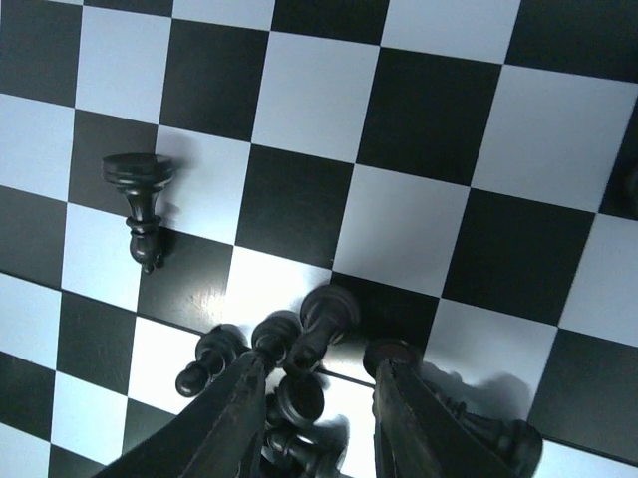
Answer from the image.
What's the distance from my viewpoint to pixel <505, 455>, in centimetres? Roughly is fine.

Pixel <505, 455> sits about 10 cm away.

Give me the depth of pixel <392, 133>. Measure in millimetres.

106 mm from the camera.

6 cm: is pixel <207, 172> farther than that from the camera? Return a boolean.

True

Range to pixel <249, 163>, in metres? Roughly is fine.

About 0.12 m from the camera.

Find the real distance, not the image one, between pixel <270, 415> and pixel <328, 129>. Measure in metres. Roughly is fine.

Best guess: 0.09 m.

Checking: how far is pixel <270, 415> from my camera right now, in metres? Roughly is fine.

Somewhere near 0.12 m.

